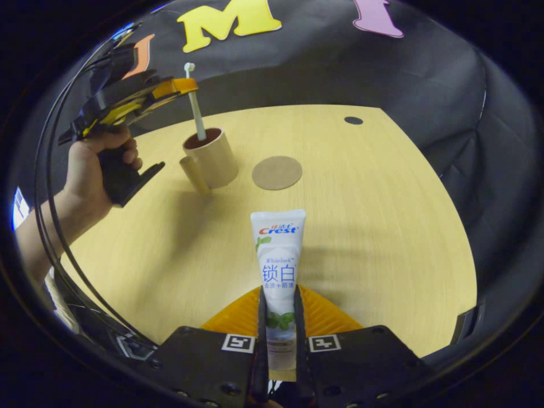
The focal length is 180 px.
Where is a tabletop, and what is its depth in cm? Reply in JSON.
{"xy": [374, 224], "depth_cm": 25.1}
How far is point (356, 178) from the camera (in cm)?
31.0
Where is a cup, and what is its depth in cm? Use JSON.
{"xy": [209, 158], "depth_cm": 27.5}
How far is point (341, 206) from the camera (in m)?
0.276
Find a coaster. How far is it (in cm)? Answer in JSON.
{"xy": [277, 172], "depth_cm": 33.5}
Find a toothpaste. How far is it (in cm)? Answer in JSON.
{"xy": [277, 252], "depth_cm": 13.6}
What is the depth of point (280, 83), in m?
0.478
